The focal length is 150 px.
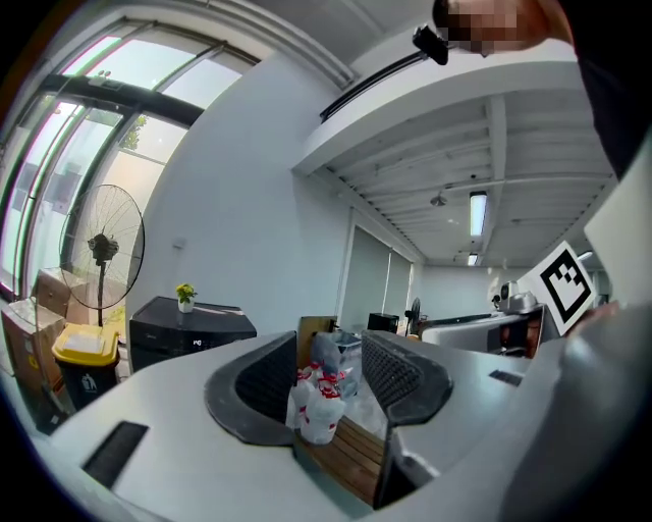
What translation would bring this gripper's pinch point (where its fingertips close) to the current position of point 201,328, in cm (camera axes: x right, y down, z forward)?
(-57.9, 26.0, 42.3)

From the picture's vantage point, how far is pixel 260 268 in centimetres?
145.8

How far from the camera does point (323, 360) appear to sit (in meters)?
1.55

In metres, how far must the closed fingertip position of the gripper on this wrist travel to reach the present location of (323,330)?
2.04

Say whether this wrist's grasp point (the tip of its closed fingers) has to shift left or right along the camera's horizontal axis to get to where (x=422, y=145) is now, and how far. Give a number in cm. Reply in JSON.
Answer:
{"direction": "right", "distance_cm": 95.6}

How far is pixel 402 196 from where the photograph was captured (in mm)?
2145

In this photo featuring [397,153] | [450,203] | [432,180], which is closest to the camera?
[397,153]

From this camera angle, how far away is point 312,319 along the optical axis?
1842 mm

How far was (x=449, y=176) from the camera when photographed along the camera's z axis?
1467 millimetres

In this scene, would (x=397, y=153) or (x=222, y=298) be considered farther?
(x=397, y=153)

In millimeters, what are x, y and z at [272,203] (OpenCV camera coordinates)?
(-605, -595, 1534)

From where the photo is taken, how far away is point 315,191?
1.92 m

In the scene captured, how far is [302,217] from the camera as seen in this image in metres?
1.79

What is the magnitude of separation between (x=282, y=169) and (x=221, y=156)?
2.225ft

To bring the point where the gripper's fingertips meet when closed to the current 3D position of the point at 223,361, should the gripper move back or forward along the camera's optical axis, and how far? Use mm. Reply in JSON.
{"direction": "back", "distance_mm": 58}

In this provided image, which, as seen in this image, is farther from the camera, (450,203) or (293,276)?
(450,203)

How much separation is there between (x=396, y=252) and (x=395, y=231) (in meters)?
0.91

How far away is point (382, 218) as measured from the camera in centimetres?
285.1

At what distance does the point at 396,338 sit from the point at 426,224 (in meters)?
3.40

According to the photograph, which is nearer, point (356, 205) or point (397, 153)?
point (397, 153)

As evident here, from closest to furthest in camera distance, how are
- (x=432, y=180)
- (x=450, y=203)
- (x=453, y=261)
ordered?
1. (x=432, y=180)
2. (x=450, y=203)
3. (x=453, y=261)

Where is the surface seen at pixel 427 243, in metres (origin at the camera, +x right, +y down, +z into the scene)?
(2.575, -0.414, 3.614)

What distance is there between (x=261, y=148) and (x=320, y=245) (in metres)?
1.36

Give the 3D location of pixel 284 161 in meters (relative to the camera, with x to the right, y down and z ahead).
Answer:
(-0.526, -1.159, 1.608)

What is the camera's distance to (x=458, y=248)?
3.38 meters

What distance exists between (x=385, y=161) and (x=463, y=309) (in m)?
4.68

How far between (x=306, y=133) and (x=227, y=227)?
5.572 feet
